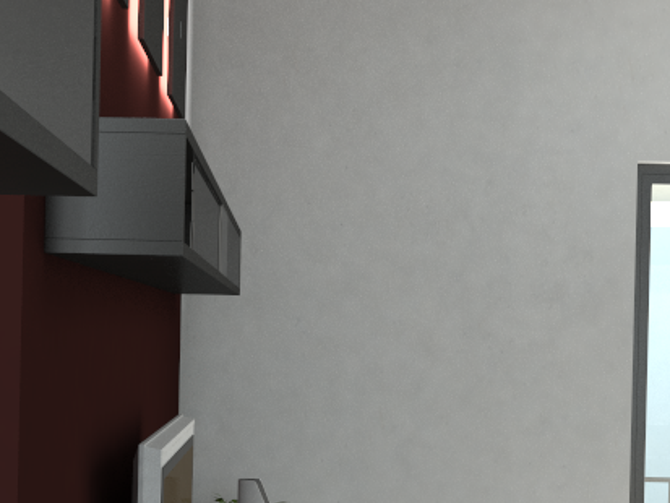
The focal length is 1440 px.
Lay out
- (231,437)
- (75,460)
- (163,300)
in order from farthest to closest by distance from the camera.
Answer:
(231,437) → (163,300) → (75,460)

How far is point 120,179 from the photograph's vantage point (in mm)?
3158

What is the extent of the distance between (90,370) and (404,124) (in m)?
3.60

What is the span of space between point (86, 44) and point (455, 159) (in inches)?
221

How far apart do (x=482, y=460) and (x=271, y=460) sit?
105 cm

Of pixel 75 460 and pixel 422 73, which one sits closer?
pixel 75 460

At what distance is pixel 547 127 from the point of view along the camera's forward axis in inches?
285

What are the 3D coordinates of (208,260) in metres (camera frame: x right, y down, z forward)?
(-0.38, 0.03, 4.31)

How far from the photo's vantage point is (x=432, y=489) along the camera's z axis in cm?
712

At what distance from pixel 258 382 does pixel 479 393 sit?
1.10 metres

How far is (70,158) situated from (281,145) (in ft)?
18.6

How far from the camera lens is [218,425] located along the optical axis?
7108mm

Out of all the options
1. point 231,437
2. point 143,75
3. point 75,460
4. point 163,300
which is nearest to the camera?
point 75,460

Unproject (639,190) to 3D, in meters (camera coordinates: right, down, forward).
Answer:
(1.53, -0.30, 7.34)

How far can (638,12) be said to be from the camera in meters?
7.28

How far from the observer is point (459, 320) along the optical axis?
717 cm

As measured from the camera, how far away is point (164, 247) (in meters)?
3.15

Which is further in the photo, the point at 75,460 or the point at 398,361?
the point at 398,361

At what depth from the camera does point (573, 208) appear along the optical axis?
722 cm

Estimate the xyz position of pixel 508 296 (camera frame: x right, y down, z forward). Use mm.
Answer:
(861, 224, 7187)

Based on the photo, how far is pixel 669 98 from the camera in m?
7.27

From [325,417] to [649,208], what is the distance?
6.38 ft
